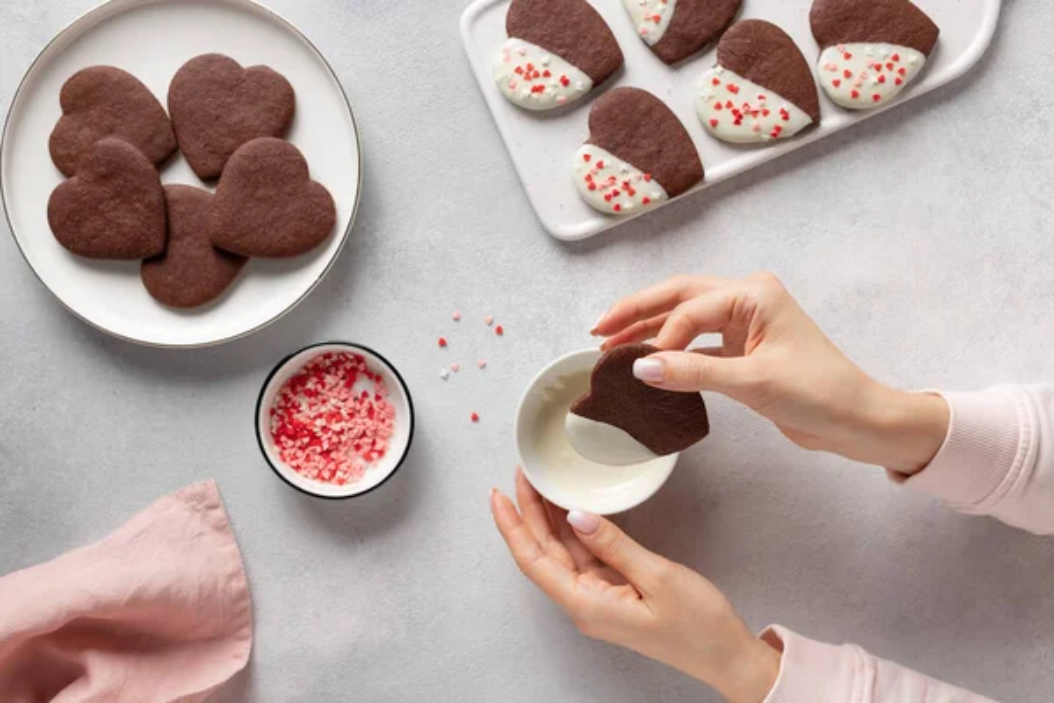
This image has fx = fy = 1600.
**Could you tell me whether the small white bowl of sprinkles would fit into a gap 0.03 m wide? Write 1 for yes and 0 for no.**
0

